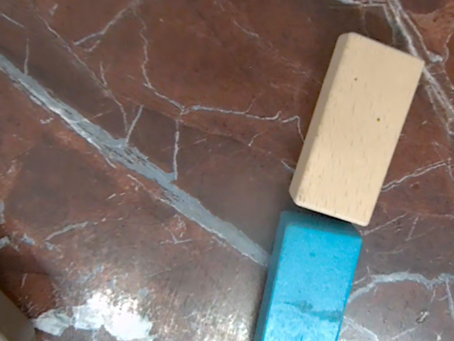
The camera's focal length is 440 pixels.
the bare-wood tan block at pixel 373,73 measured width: 0.031 meters
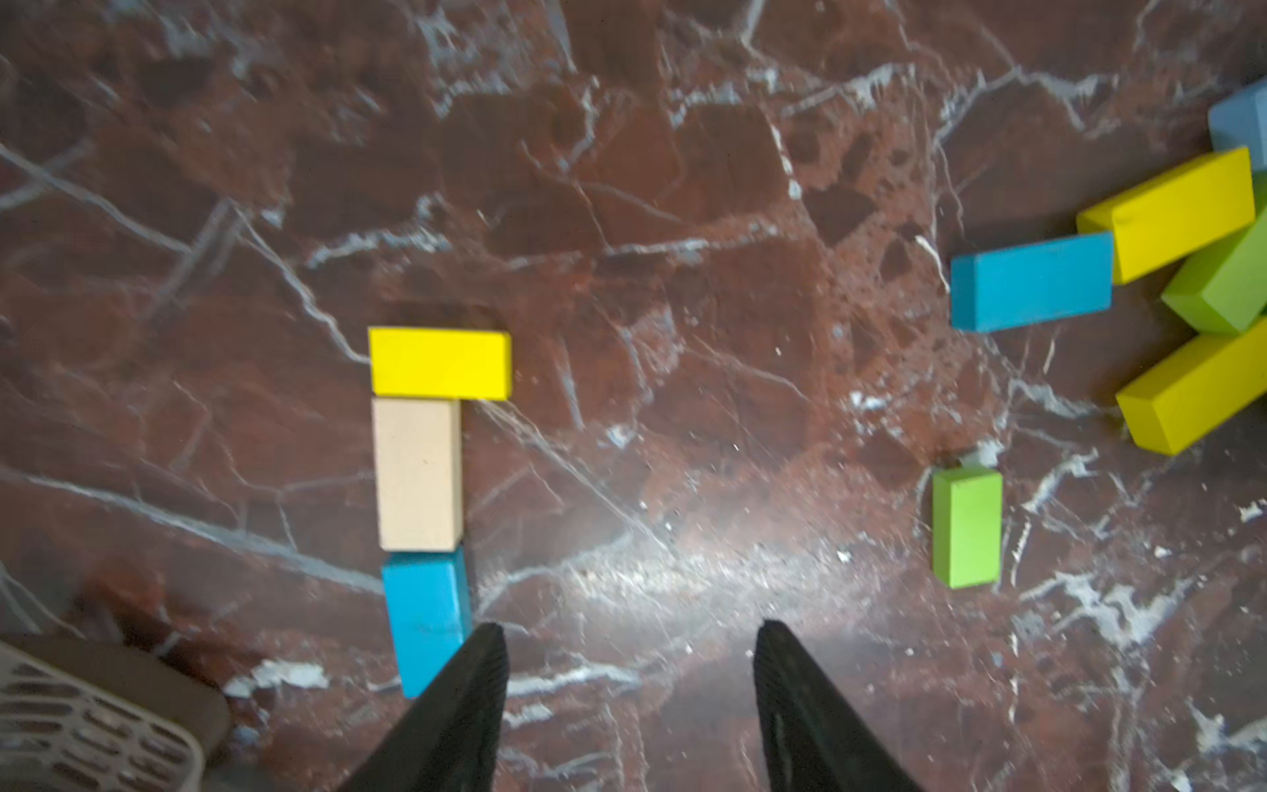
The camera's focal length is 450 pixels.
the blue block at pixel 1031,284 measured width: 0.031 meters
